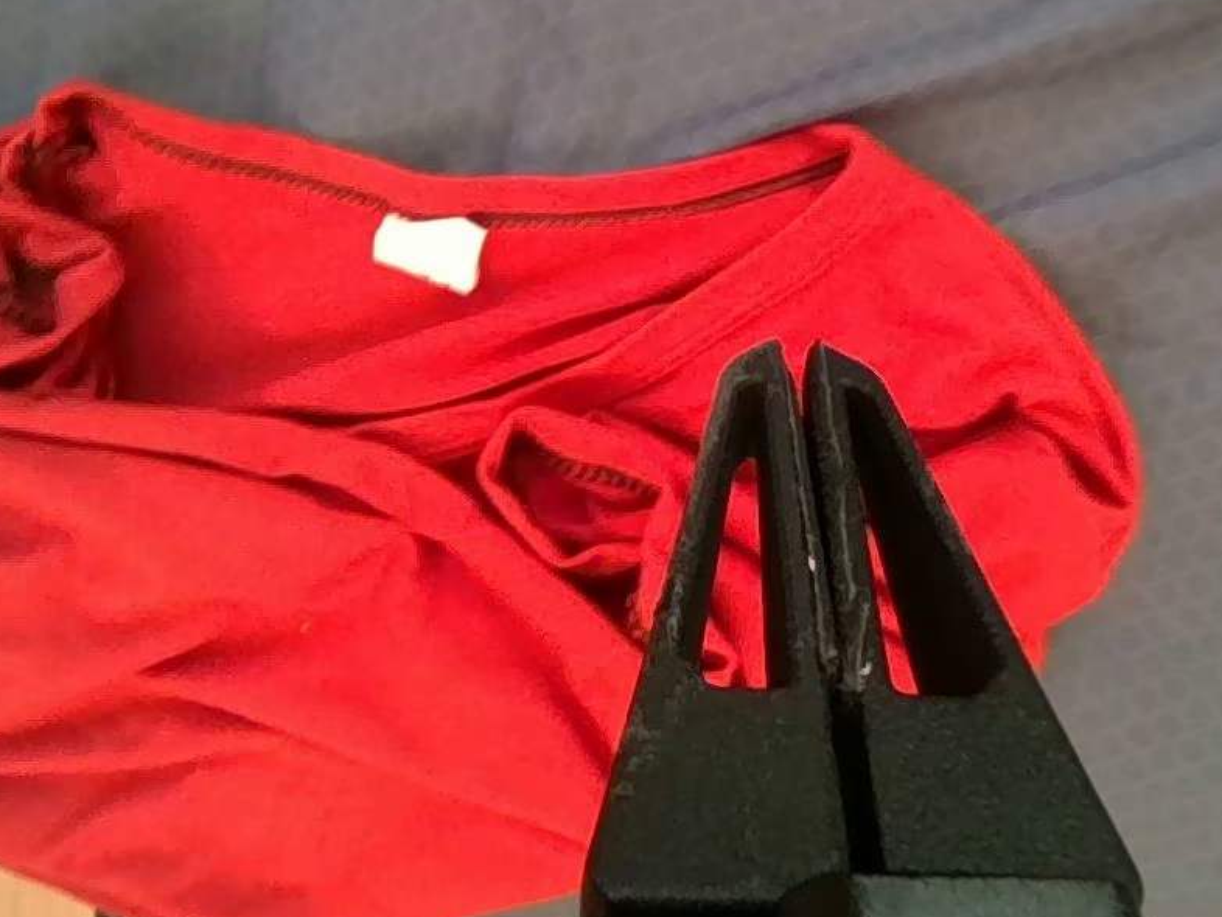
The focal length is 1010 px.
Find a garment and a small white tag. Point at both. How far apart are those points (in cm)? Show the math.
Garment: at (202, 502), depth ≈ 24.1 cm
Small white tag: at (431, 249), depth ≈ 24.1 cm
Offset across the image ≈ 8.3 cm
Depth offset = 24.1 − 24.1 = 0.0 cm
Straight-line distance = √(offset across the image² + depth offset²) = √(8.3² + 0.0²) = 8.3 cm
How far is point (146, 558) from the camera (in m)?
0.240
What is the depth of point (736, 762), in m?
0.075
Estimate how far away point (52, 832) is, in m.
0.275
